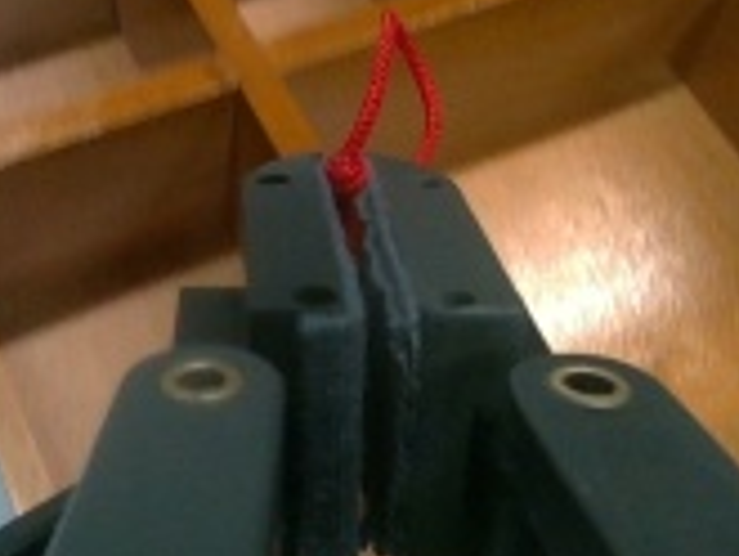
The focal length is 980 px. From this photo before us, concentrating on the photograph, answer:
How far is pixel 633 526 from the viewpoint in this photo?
65 mm

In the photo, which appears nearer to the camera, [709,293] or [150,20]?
[150,20]

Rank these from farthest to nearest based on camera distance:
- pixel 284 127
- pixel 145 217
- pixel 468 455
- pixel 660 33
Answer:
pixel 660 33
pixel 145 217
pixel 284 127
pixel 468 455

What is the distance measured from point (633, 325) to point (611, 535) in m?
0.165

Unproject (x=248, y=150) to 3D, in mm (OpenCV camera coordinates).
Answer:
(-23, -23, 180)

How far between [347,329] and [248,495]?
0.87 inches

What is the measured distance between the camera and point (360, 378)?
0.279 ft

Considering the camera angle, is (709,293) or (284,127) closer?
(284,127)

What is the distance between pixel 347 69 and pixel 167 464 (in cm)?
13.1

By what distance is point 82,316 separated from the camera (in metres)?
0.198

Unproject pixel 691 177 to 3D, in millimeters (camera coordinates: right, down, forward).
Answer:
(78, -24, 247)

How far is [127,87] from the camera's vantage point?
0.549 ft

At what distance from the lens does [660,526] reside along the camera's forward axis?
0.065 m

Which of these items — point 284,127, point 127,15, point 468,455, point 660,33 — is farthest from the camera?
point 660,33

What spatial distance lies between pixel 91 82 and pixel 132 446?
0.571ft

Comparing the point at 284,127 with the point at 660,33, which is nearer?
the point at 284,127

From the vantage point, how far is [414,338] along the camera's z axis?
84 mm

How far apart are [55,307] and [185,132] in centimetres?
5.0

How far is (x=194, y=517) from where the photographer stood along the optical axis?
0.206 feet

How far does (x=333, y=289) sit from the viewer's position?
87 millimetres

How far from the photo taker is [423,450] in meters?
0.086

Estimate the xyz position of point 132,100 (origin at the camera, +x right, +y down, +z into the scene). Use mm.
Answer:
(-41, -30, 166)
